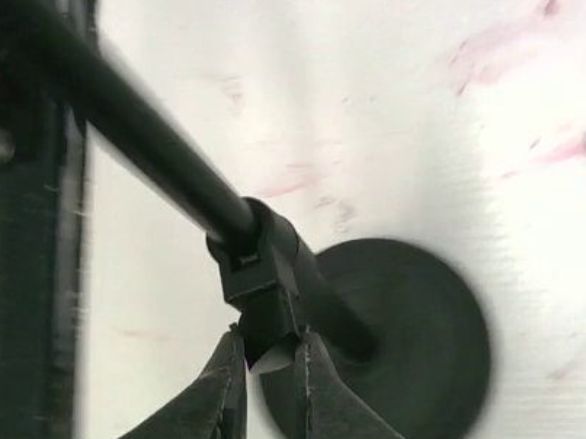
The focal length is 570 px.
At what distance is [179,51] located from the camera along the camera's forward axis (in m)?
0.378

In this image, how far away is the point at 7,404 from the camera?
35.3cm

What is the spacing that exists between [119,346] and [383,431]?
281mm

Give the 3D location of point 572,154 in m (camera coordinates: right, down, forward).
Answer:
(0.136, -0.031, 0.278)

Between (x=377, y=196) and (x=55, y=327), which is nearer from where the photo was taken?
(x=377, y=196)

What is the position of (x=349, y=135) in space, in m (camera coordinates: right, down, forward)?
(0.031, -0.046, 0.322)

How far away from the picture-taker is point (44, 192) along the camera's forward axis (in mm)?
387

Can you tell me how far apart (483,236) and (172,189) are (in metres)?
0.206

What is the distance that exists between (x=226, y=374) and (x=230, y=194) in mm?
40

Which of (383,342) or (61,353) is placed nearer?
(383,342)

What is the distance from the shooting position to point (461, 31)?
0.315m

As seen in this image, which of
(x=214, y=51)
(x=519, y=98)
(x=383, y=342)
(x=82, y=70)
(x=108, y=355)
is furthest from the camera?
(x=214, y=51)

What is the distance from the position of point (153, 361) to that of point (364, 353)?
0.438 ft

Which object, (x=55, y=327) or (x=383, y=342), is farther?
(x=55, y=327)

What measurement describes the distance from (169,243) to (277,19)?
15.1cm

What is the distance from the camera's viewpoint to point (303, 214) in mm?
318

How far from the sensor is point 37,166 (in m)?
0.393

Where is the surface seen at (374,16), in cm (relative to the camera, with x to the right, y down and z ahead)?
(4.7, -11.5, 33.6)

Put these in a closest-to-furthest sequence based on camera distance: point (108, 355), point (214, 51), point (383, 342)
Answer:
1. point (383, 342)
2. point (108, 355)
3. point (214, 51)

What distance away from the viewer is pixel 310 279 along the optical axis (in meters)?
0.168

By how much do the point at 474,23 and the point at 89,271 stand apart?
26.7 centimetres

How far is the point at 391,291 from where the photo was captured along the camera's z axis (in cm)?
28.2

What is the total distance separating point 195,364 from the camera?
317 millimetres
